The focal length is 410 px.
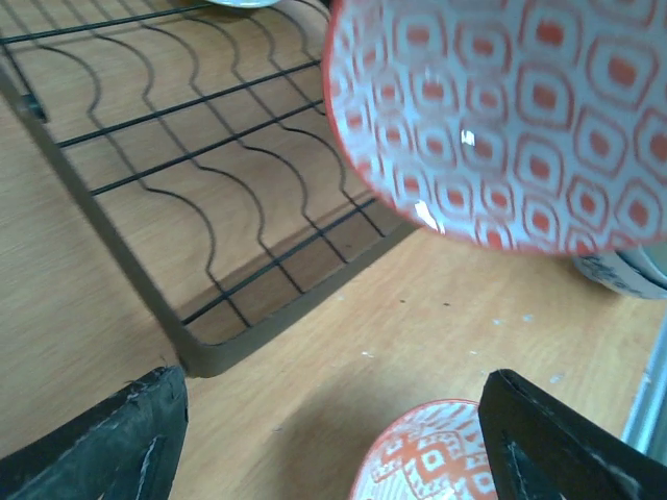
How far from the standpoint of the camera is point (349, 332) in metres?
0.253

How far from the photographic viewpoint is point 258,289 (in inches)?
9.72

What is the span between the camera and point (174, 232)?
0.815 feet

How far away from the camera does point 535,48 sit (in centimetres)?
12.4

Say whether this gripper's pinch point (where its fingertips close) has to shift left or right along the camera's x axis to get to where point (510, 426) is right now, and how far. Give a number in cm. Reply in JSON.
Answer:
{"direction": "right", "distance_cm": 3.5}

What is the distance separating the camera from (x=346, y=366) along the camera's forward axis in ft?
0.794

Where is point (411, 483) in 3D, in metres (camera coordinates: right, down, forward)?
(0.041, 0.121, 0.207)

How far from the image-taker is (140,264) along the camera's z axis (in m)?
0.169

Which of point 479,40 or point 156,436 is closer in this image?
point 156,436

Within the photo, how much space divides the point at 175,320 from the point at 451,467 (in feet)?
0.519

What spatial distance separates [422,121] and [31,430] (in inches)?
8.42

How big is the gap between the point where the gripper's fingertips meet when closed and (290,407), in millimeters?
138

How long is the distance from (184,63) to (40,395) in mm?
230

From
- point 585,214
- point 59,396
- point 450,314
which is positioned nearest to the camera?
point 585,214

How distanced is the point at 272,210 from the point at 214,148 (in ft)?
0.184

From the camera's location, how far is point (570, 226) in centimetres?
14.0

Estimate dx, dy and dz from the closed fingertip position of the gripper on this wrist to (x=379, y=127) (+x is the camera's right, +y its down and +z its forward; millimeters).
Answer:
(17, -75, 47)

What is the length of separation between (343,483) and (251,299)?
0.111 metres

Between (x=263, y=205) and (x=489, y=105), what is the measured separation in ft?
0.565

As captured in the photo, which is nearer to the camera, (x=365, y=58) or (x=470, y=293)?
(x=365, y=58)

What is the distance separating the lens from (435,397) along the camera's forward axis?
0.819ft

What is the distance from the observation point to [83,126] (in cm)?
24.1

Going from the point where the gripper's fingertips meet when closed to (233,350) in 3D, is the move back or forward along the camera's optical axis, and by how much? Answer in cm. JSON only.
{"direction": "forward", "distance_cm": 7.9}

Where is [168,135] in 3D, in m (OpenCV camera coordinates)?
(-0.103, -0.071, 0.259)

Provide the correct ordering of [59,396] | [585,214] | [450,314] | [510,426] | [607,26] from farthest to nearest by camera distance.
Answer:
[450,314] > [59,396] > [585,214] > [607,26] > [510,426]

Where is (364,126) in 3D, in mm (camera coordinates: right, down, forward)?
(12, -42, 141)

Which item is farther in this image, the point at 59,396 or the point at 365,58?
the point at 59,396
